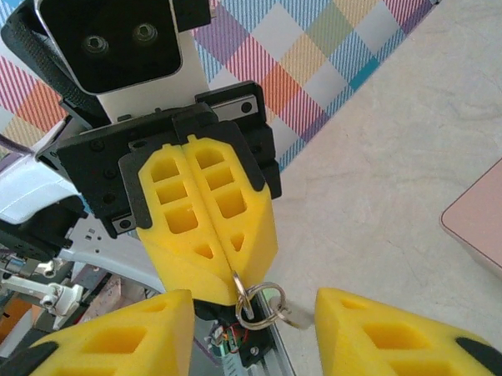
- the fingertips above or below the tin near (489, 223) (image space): below
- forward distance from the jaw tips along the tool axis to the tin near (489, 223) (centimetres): 19.4
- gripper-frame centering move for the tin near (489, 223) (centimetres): 22.9 to the right; 10.0 down
